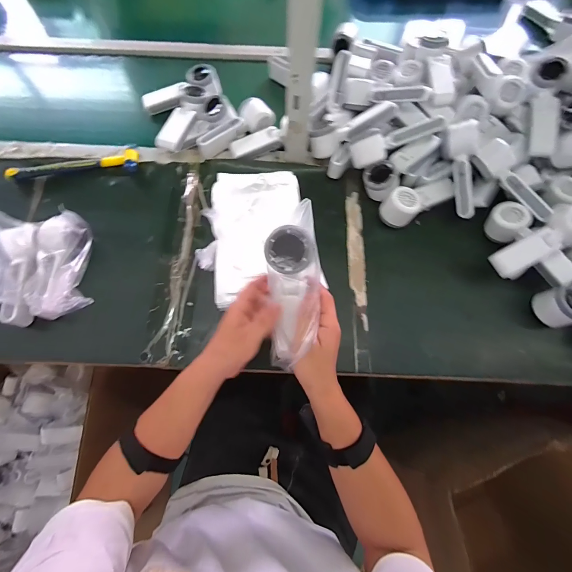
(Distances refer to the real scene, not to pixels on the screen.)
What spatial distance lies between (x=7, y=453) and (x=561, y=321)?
1.143 meters

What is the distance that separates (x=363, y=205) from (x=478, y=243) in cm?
22.4

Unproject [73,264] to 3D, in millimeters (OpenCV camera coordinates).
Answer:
(-354, -36, 498)

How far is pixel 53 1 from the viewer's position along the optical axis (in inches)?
39.43

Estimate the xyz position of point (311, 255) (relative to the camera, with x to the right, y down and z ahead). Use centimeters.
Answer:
(3.0, -3.6, 35.0)

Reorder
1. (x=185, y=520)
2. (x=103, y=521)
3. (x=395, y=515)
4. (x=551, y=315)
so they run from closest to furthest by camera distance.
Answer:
(x=103, y=521), (x=395, y=515), (x=185, y=520), (x=551, y=315)

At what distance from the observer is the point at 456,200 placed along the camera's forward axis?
1.813ft

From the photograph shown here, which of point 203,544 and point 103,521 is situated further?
point 203,544

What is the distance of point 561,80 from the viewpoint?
52.8cm

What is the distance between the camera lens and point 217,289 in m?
0.469

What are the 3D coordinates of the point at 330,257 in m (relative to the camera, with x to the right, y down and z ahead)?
(0.080, -0.051, 0.540)

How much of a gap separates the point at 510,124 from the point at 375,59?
318 millimetres

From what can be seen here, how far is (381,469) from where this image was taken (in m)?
0.376

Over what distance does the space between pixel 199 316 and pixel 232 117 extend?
1.350 feet

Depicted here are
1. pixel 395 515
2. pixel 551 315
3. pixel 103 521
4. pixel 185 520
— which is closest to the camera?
pixel 103 521

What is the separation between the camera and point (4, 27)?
1.461 m

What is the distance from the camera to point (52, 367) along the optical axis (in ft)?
2.396

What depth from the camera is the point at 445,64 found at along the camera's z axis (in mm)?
560

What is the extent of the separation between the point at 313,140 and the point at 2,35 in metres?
1.963

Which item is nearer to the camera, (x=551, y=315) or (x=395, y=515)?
(x=395, y=515)

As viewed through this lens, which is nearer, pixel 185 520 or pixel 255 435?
pixel 185 520

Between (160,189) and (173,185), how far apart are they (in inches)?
1.03

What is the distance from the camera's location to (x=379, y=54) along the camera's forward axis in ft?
2.218
